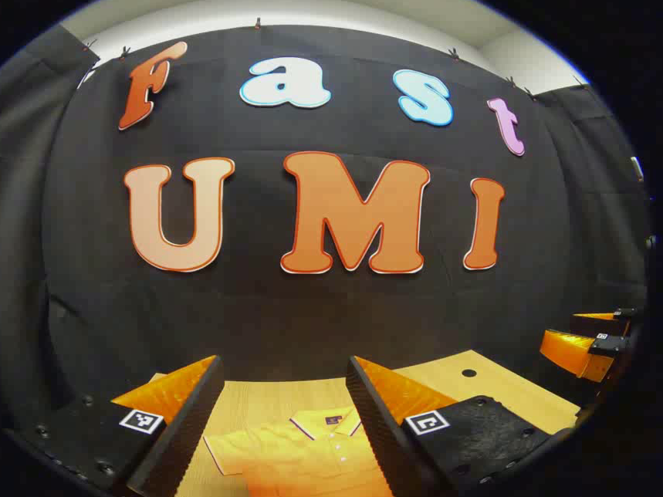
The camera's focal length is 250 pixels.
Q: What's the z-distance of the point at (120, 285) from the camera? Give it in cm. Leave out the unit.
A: 51.8
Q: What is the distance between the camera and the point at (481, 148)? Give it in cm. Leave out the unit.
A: 61.2
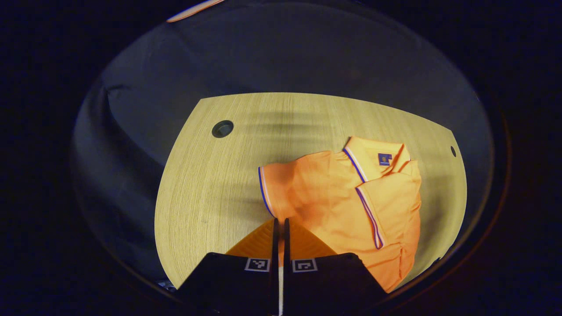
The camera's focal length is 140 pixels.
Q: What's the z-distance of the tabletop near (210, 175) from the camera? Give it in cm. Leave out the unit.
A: 26.0
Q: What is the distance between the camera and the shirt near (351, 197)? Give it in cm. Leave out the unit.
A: 22.2
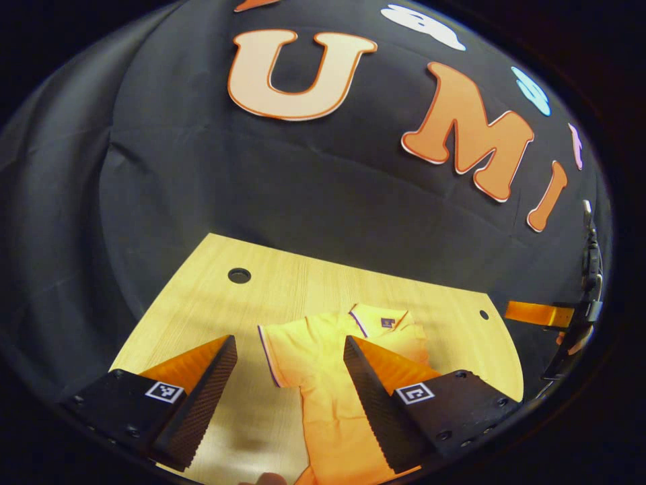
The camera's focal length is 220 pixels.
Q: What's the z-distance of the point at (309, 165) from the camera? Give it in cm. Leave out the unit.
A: 48.0
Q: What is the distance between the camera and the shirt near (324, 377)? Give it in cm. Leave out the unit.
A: 31.4
